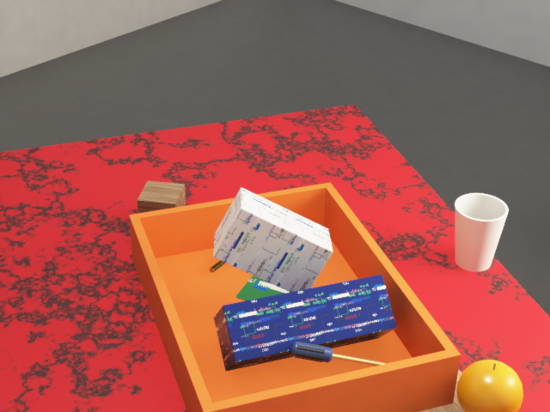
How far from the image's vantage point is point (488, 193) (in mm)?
3212

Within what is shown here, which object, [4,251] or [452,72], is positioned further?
[452,72]

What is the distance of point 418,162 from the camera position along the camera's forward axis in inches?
133.44

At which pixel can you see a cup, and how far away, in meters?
(478,233), 1.268 meters

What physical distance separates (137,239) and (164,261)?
90 millimetres

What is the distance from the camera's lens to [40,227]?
1.39 m

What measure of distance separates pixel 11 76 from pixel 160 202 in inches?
111.85

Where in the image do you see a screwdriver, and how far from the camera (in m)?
(323, 354), 1.066 m

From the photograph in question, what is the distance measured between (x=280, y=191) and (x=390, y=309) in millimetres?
294

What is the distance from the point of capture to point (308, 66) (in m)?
4.11

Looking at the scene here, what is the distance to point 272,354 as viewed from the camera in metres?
1.08

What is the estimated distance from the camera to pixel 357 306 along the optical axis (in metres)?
1.12

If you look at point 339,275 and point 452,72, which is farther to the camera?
point 452,72

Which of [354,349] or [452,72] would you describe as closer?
[354,349]

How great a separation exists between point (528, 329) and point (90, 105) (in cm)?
281.5

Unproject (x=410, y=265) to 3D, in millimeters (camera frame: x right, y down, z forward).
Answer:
(193, 85, 1323)

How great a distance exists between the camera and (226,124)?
1684 mm

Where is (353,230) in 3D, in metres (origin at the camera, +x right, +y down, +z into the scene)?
(0.108, 0.034, 1.275)

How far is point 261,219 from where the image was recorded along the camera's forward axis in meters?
1.12
